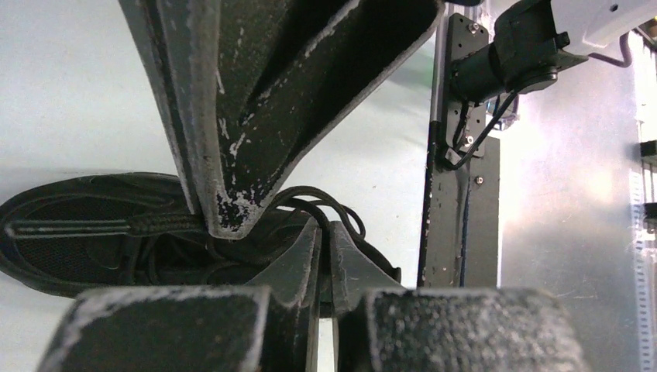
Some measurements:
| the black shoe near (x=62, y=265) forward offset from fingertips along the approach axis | 0.011 metres |
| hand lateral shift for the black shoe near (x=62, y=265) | 0.163 metres left |
